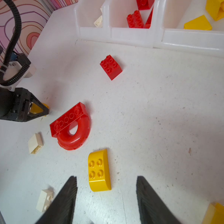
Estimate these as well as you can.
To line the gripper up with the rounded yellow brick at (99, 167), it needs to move 1.2 cm left.
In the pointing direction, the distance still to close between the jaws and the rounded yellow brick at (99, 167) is 9.2 cm.
